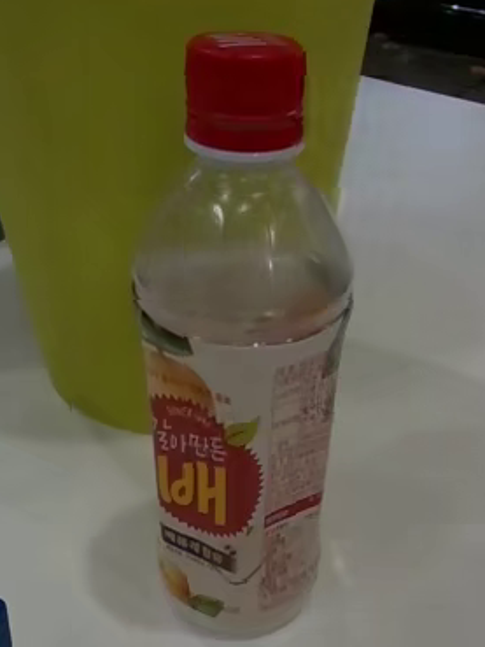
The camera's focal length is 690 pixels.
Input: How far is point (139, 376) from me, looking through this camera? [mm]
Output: 349 mm
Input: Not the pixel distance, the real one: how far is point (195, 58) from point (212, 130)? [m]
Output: 0.017 m
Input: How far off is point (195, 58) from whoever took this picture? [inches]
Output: 6.9 in
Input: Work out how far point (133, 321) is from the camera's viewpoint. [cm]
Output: 32.8 cm
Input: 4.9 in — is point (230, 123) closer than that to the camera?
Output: Nope
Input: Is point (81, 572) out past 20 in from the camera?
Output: Nope
